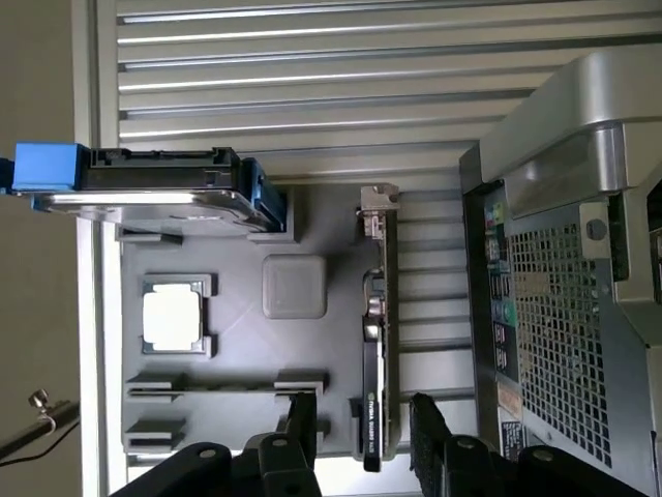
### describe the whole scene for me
A grey fixture plate sits on a ribbed metal surface and holds a hard drive in a blue-ended caddy, a processor, a thin stick-like board and a graphics card. A silver and grey computer case with a perforated panel stands on the right. Two black gripper fingers reach in from the bottom edge.

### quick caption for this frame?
A robot gripper's view down onto computer parts held in a grey fixture, with a computer case beside it.

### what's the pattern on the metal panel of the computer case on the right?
It's a mesh grid of small, closely spaced holes.

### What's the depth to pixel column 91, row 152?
Its depth is about 0.175 m.

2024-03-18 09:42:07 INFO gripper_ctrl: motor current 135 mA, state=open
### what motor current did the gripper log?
135 mA

